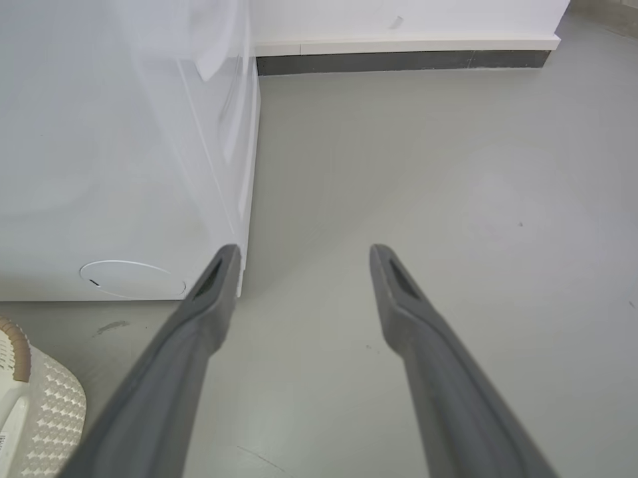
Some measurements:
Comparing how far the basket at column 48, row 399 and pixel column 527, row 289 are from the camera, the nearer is the basket at column 48, row 399.
